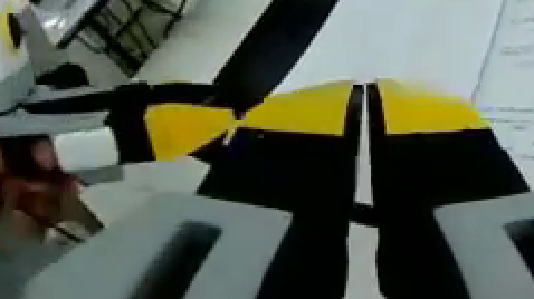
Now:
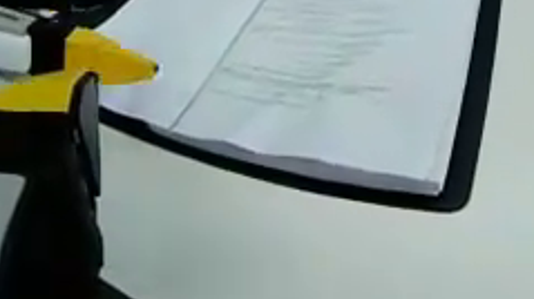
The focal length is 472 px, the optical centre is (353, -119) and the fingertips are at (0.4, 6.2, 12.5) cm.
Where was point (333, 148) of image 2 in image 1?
out of view
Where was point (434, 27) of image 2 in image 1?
out of view
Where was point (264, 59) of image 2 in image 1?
out of view
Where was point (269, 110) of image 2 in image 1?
out of view
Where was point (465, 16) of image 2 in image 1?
out of view
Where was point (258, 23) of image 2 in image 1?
[507, 43]
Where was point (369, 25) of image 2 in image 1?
out of view
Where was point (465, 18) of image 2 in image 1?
out of view
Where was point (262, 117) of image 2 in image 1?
out of view
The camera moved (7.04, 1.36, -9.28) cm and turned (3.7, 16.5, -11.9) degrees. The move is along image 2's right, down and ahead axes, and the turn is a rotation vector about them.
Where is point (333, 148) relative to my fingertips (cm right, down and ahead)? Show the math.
In image 1: out of view, so can't triangulate
Estimated depth ≈ 24.3 cm
Right of the camera ≈ -1.2 cm
Down from the camera ≈ 15.5 cm
Offset = (right, down, depth) − fingertips = (-1.2, 15.5, 24.3) − (0.4, 6.2, 12.5) = (-1.6, 9.3, 11.8) cm
Is that point where the fingertips would close? no
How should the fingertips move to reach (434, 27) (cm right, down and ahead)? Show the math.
In image 1: out of view, so can't triangulate
Estimated depth ≈ 32.1 cm
Right of the camera ≈ 5.8 cm
Down from the camera ≈ 10.4 cm
Offset = (right, down, depth) − fingertips = (5.8, 10.4, 32.1) − (0.4, 6.2, 12.5) = (5.4, 4.2, 19.6) cm
Is that point where the fingertips would close? no
